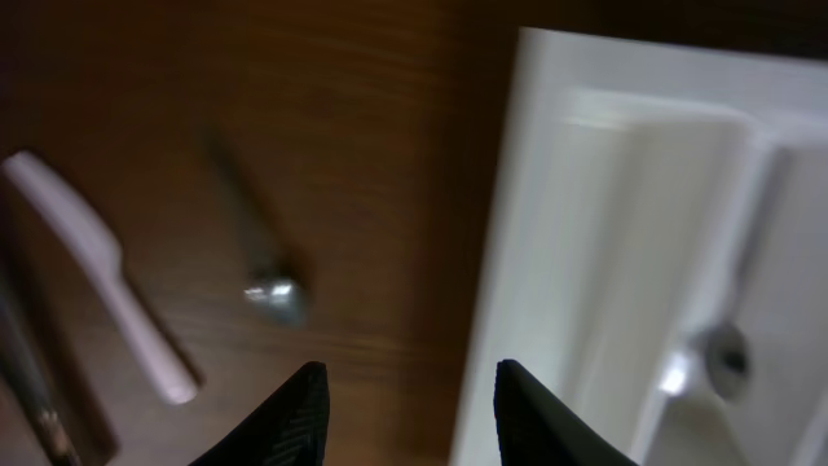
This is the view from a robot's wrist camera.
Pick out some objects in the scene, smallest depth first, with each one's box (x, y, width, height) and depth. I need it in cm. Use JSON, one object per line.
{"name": "metal spoon", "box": [703, 149, 91, 252], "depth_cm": 23.5}
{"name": "white plastic knife", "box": [3, 151, 195, 254], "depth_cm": 24.7}
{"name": "metal spoon", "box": [206, 132, 101, 193], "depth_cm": 25.2}

